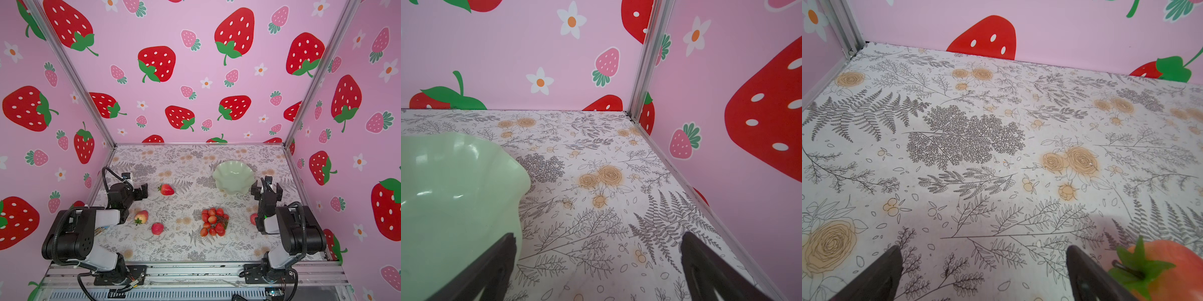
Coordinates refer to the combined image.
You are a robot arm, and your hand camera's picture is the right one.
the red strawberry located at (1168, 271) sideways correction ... 0.12 m to the right
